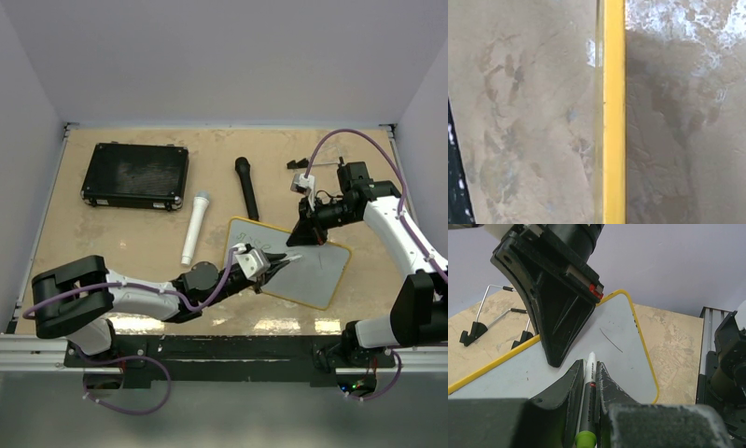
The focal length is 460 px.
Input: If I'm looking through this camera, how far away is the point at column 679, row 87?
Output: About 0.311 m
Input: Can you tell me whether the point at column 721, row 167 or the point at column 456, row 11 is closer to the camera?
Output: The point at column 721, row 167
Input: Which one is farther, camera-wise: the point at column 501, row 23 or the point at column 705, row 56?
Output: The point at column 501, row 23
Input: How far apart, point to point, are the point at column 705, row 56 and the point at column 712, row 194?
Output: About 0.091 m
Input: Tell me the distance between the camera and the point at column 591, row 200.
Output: About 0.323 m
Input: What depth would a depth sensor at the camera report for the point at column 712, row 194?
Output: About 0.285 m
